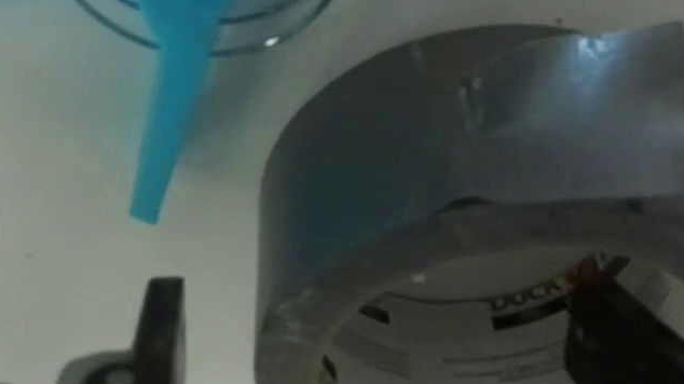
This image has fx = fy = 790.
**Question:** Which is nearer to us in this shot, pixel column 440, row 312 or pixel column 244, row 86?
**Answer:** Going with pixel column 244, row 86.

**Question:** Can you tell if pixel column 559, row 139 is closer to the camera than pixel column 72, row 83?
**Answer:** Yes.

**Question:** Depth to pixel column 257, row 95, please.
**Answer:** Around 17.7 centimeters.

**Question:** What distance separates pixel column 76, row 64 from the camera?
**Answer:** 16.6 centimeters, roughly.

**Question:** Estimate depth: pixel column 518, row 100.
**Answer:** The depth is 14.3 centimeters.

